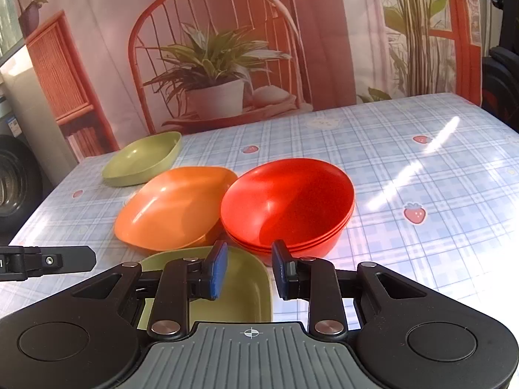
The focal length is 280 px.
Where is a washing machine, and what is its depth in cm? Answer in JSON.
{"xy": [14, 199], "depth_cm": 107.3}
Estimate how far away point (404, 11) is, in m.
0.47
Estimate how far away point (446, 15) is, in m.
0.45
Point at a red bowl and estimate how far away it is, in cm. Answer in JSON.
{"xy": [294, 200], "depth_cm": 28.8}
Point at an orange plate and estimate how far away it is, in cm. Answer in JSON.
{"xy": [175, 212], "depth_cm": 35.6}
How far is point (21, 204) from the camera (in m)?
1.06
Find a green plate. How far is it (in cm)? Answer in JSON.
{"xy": [148, 157], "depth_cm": 52.5}
